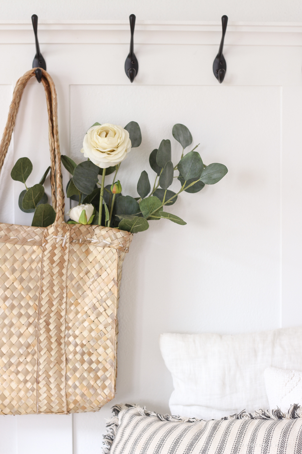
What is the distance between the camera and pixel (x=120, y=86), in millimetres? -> about 785 millimeters
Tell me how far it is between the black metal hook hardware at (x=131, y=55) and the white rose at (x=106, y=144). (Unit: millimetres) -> about 221 millimeters
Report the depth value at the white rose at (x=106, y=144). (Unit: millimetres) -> about 680 millimeters
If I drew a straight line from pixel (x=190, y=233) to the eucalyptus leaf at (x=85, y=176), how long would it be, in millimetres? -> about 261 millimeters
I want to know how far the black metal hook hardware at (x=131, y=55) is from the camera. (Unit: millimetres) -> about 757 millimeters
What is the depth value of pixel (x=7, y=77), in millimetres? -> about 770 millimeters
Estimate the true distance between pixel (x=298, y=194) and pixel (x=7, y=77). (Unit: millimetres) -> about 682 millimeters
